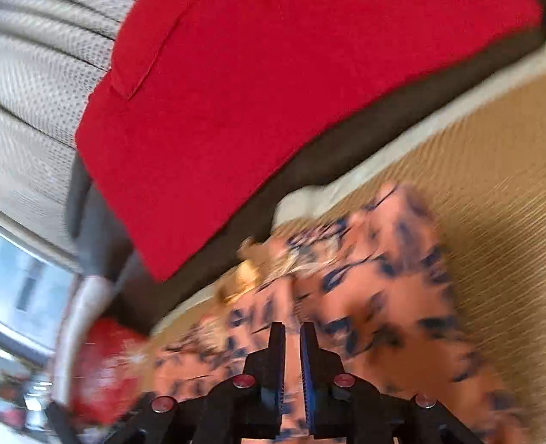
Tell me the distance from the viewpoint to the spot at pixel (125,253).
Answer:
602 mm
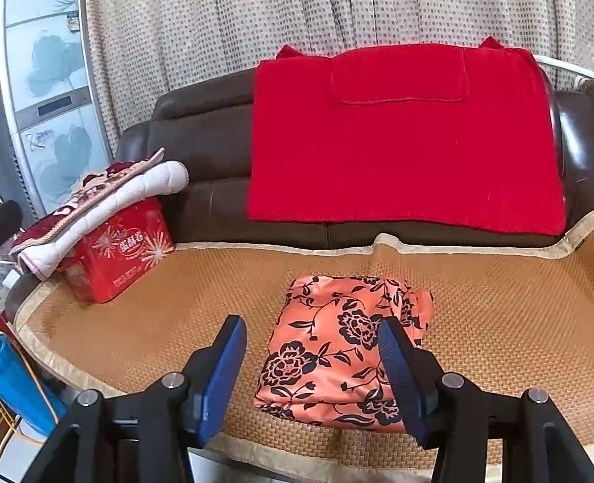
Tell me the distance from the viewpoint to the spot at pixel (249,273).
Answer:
697 mm
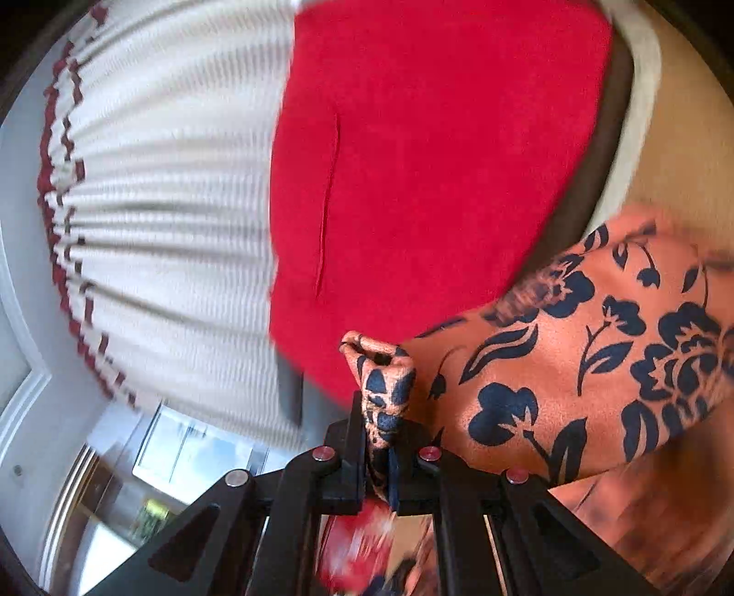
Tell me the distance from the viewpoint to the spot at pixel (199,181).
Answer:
656 mm
